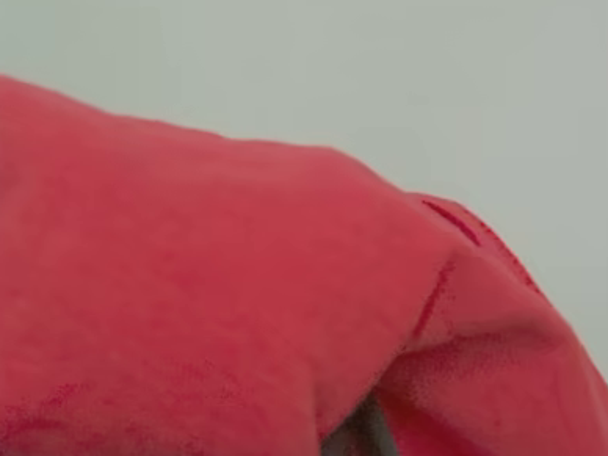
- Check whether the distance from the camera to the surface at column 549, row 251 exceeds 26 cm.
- yep
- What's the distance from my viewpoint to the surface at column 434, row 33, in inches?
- about 21.6 in
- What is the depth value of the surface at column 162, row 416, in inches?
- about 2.9 in
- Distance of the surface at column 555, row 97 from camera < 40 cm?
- nope
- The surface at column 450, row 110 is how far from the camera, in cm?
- about 55.7 cm
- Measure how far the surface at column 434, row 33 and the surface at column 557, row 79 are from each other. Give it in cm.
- about 9.1 cm
